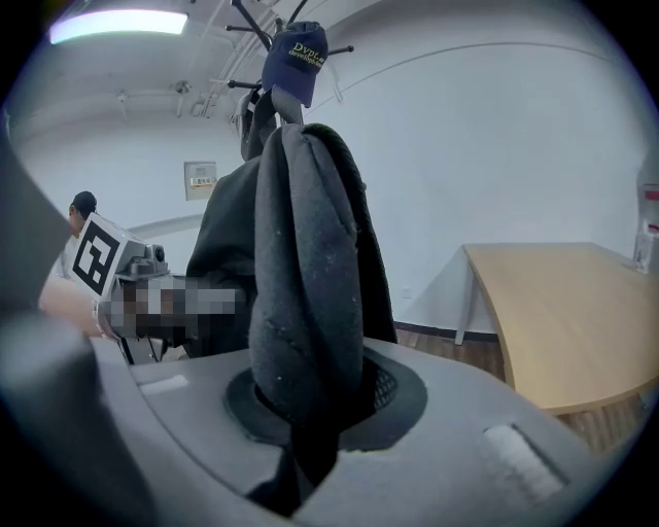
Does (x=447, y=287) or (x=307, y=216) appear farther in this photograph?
(x=447, y=287)

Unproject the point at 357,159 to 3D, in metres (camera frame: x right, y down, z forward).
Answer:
(0.215, -0.755, 1.055)

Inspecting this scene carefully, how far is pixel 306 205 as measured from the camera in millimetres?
74

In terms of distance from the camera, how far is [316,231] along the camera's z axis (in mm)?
73

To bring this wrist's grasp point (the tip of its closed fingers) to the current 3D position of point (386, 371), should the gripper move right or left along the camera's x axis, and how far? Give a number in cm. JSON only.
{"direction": "right", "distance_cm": 3.3}

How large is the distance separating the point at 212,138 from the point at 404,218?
108.09 inches

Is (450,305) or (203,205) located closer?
(450,305)

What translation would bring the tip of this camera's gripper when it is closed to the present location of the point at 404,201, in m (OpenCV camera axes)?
(0.509, -0.437, 0.847)

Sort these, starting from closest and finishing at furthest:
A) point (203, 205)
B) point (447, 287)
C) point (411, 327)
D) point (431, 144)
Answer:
point (431, 144)
point (447, 287)
point (411, 327)
point (203, 205)

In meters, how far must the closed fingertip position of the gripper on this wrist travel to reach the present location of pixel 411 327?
1.339

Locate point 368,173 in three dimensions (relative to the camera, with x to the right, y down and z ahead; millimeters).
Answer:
(284, -625, 1045)

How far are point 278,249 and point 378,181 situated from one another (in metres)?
1.151

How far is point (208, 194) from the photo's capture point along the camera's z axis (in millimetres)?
1729

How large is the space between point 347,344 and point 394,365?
25 mm

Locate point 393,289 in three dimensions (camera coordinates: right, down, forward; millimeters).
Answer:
(511, 250, 1169)

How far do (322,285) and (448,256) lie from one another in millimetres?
1110

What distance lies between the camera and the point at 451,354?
830 mm

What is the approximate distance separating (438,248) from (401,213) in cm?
34.1

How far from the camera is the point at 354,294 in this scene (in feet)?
0.239

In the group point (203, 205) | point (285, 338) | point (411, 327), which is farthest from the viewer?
point (203, 205)

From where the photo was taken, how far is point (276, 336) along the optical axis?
0.204ft

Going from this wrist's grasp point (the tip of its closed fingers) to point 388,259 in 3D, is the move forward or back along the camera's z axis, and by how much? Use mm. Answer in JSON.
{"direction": "forward", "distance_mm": 1029}

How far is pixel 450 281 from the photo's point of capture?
0.889 m

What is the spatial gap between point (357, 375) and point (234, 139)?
301.2 centimetres

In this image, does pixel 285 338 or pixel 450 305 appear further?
pixel 450 305

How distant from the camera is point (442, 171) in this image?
2.468 feet

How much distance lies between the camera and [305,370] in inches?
2.41
